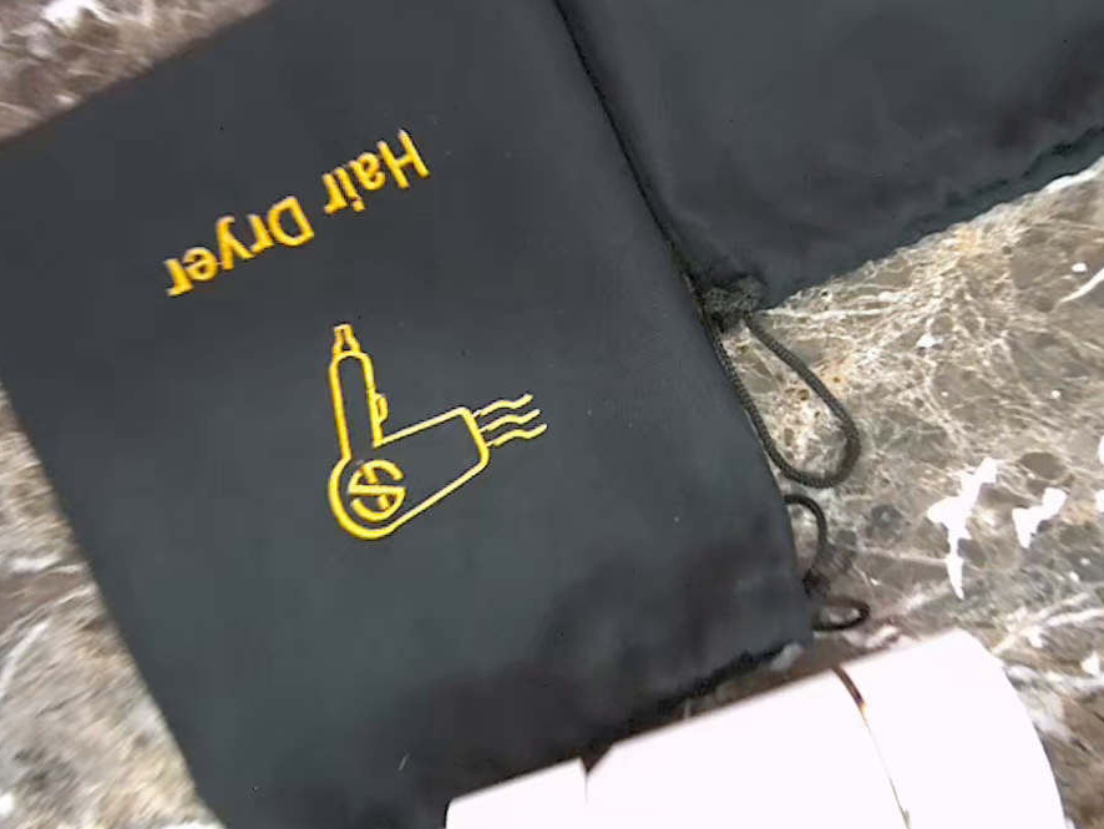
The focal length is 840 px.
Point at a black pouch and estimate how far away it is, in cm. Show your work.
Position in the image: (312, 278)
Edge pixels: (89, 556), (674, 264)
Apparent size = sqrt((674 - 89)^2 + (556 - 264)^2) = 654 px
True size ≈ 20.6 cm
Distance = focal length * true size / apparent size = 840 * 20.6 / 654 = 26.5 cm
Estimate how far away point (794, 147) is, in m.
0.268
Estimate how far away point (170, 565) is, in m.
0.269
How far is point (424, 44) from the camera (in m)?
0.266
